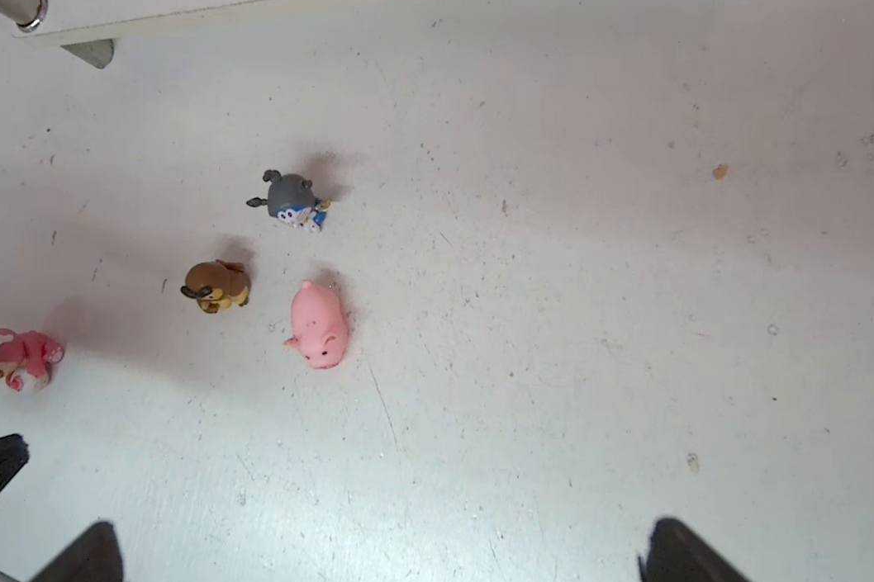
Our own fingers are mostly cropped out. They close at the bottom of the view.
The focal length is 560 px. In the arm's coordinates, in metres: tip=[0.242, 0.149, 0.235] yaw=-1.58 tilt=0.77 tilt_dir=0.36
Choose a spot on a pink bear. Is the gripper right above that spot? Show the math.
Pink bear: at (17, 358)
Going straight down, the gripper lands at: (522, 437)
Error right in the image ≈ -0.349 m
Error up in the image ≈ 0.041 m
Image right, in the arm's axes = (cos(yaw), sin(yaw)) = (cos(-1.58), sin(-1.58)) = (-0.009, -1.000)
Image up, in the arm's axes = (-sin(yaw), cos(yaw)) = (1.000, -0.009)
Move = error right · image right + error up · image up = -0.349 · (-0.009, -1.000) + 0.041 · (1.000, -0.009) = (0.044, 0.349) m
Target = tip + move = (0.242, 0.149) + (0.044, 0.349) = (0.286, 0.498) m
Distance to move = √(0.044² + 0.349²) = 0.352 m
Lined up (within 0.02 m)? 0.352 ≥ 0.02, so no
